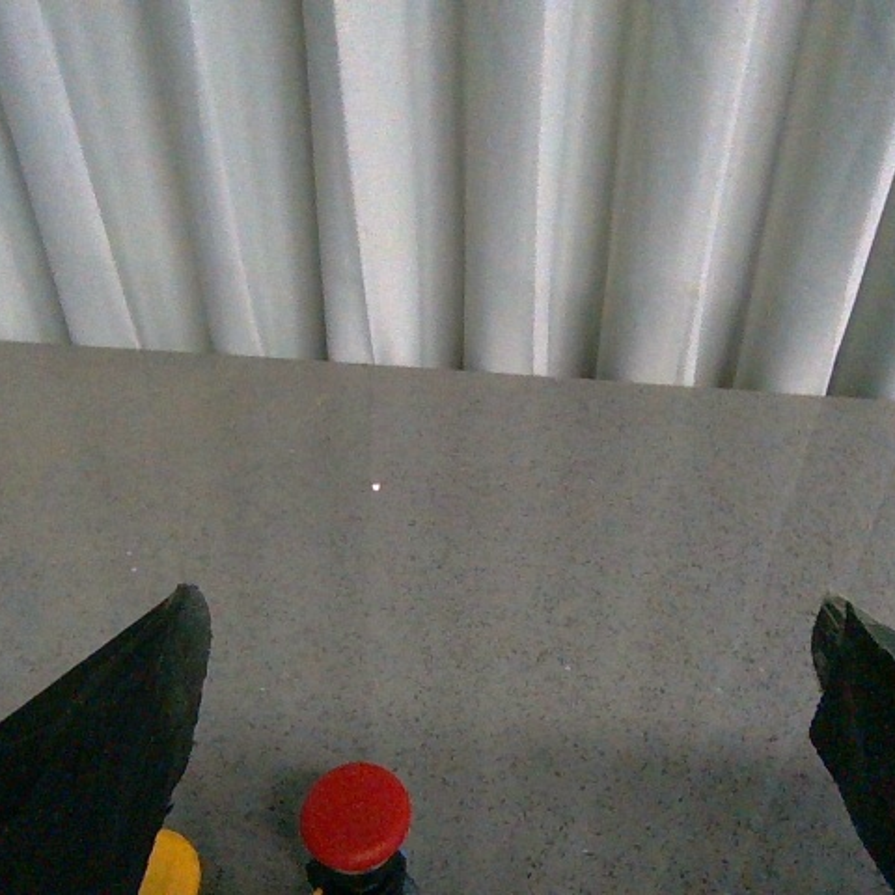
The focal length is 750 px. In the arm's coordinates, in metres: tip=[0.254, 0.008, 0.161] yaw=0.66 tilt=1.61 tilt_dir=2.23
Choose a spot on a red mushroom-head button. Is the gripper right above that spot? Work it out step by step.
Red mushroom-head button: pixel (358, 817)
Where the gripper would land: below the image
Offset right in the image ≈ -0.032 m
Offset up in the image ≈ 0.084 m
Image right, in the arm's axes = (cos(yaw), sin(yaw)) = (cos(0.66), sin(0.66)) = (0.790, 0.613)
Image up, in the arm's axes = (-sin(yaw), cos(yaw)) = (-0.613, 0.790)
Move = offset right * image right + offset up * image up = -0.032 * (0.790, 0.613) + 0.084 * (-0.613, 0.790) = (-0.077, 0.047) m
New position = tip + move = (0.254, 0.008) + (-0.077, 0.047) = (0.177, 0.055) m
Length of the move = sqrt((-0.077)^2 + 0.047^2) = 0.090 m
Lined up (within 0.02 m)? 0.090 >= 0.02, so no
